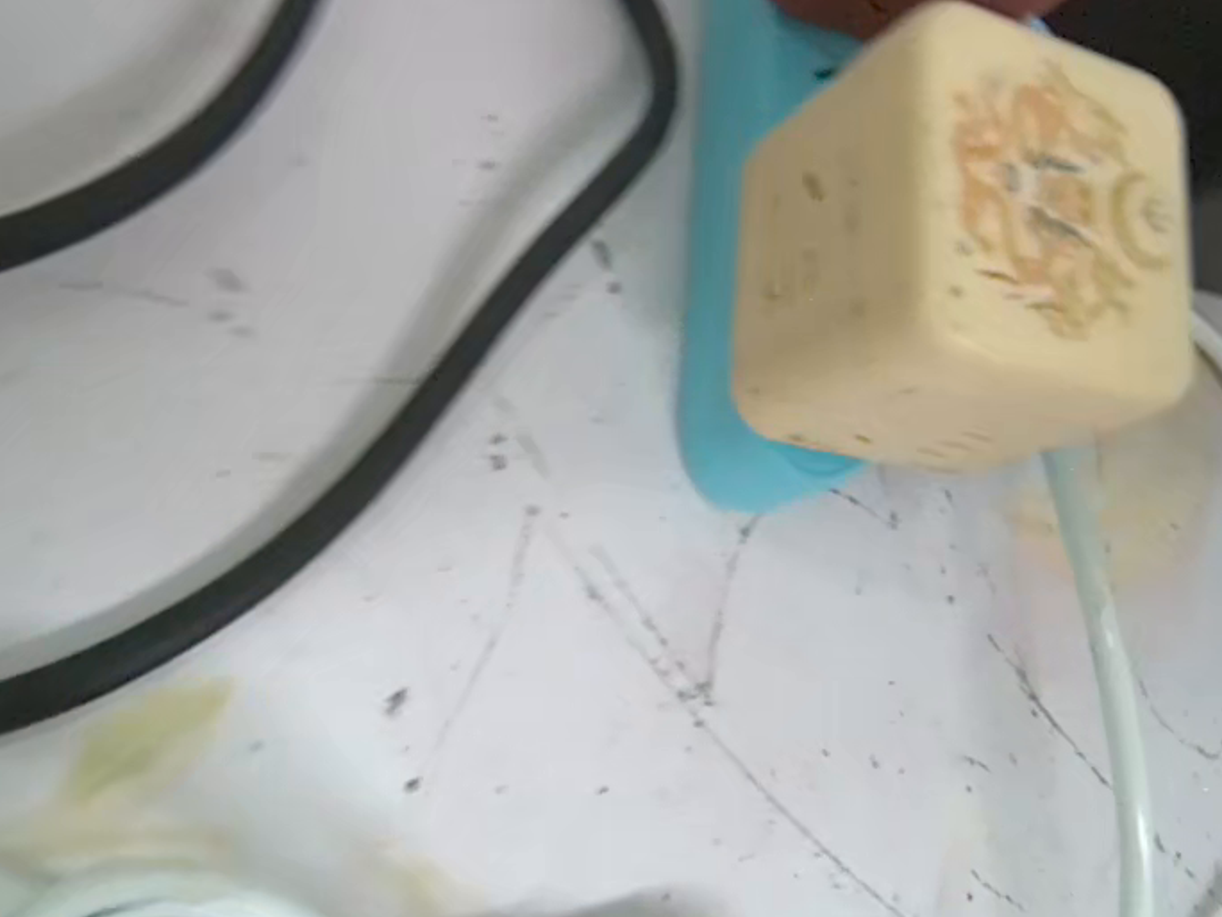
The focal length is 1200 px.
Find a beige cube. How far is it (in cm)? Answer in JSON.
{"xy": [965, 276], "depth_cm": 18.1}
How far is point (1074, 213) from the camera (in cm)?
19.2
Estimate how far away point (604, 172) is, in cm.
24.9
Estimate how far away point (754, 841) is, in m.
0.255
